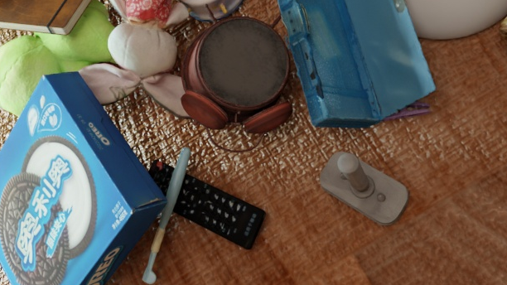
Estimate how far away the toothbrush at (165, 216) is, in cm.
85.3
